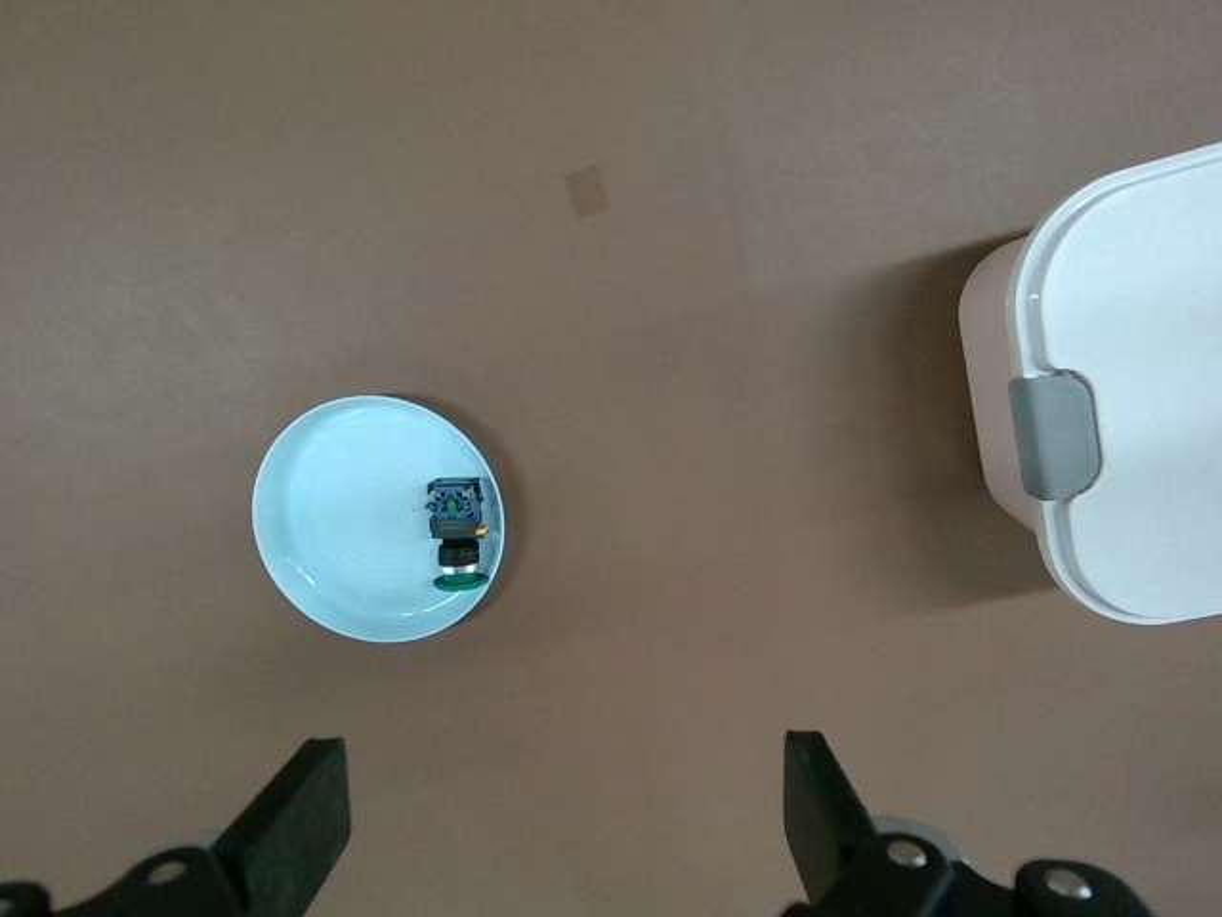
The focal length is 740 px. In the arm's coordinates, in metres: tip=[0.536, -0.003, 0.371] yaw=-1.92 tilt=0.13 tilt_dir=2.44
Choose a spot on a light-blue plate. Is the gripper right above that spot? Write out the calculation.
Light-blue plate: pixel (335, 545)
Going straight down, the gripper lands at: (625, 445)
Offset right in the image ≈ -0.220 m
Offset up in the image ≈ -0.074 m
Image right, in the arm's axes = (cos(yaw), sin(yaw)) = (cos(-1.92), sin(-1.92)) = (-0.342, -0.940)
Image up, in the arm's axes = (-sin(yaw), cos(yaw)) = (0.940, -0.342)
Move = offset right * image right + offset up * image up = -0.220 * (-0.342, -0.940) + (-0.074) * (0.940, -0.342) = (0.006, 0.232) m
Goal = tip + move = (0.536, -0.003) + (0.006, 0.232) = (0.542, 0.229) m
Length of the move = sqrt(0.006^2 + 0.232^2) = 0.232 m
Lined up (within 0.02 m)? 0.232 >= 0.02, so no
